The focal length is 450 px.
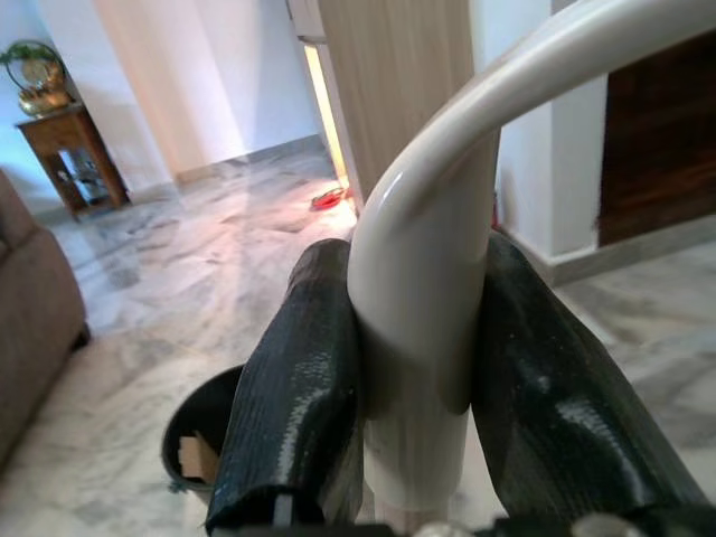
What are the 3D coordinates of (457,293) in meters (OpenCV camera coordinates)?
(0.014, 0.005, 0.064)

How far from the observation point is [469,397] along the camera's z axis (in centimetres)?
8.0

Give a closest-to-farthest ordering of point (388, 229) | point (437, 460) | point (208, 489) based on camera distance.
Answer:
point (388, 229), point (437, 460), point (208, 489)

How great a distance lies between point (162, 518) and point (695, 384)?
1.15 meters

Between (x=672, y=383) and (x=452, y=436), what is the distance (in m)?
1.10

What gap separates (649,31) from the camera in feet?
0.22

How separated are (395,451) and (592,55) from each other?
0.253ft

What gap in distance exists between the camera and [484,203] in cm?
6.2

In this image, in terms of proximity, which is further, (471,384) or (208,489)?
(208,489)

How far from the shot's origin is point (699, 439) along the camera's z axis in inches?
33.87

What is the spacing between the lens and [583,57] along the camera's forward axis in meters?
0.07

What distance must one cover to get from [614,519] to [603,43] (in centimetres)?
7.8

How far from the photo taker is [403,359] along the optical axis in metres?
0.07

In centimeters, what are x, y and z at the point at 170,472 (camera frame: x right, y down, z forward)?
(-32.1, 36.4, 77.3)

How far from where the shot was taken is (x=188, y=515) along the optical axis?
0.94m

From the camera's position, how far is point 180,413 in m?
0.86

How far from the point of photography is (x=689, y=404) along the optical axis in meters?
0.91

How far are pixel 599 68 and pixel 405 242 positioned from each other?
0.155ft

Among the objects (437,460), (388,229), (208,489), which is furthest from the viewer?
(208,489)

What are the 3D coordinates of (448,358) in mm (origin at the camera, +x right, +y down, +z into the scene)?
(14, 15, 70)

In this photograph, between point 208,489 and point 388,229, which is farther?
point 208,489
